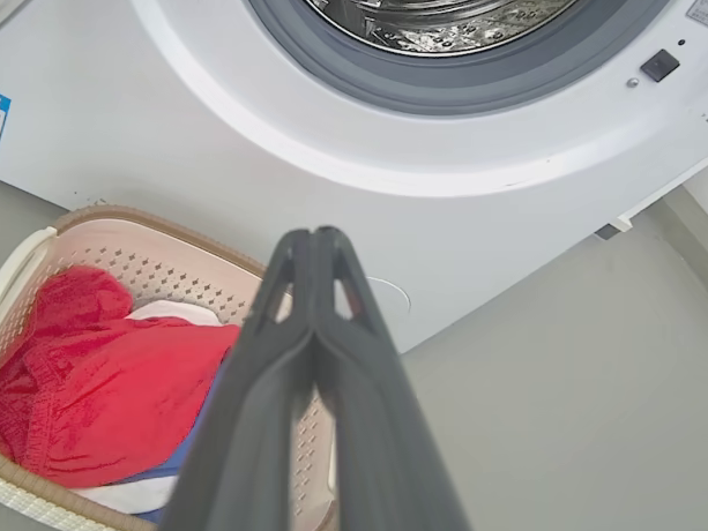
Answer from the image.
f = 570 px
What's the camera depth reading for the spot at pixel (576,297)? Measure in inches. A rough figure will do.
~46 inches
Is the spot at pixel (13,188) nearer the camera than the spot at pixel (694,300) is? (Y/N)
Y
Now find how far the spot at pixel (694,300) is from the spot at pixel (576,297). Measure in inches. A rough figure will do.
~23 inches
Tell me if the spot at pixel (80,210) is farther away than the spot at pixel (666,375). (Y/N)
N
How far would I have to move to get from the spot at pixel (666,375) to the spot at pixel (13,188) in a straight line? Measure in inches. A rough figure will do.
~49 inches
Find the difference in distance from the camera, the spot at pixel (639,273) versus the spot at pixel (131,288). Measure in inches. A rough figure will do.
~35 inches
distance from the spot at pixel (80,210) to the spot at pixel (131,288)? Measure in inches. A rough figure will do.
~5 inches
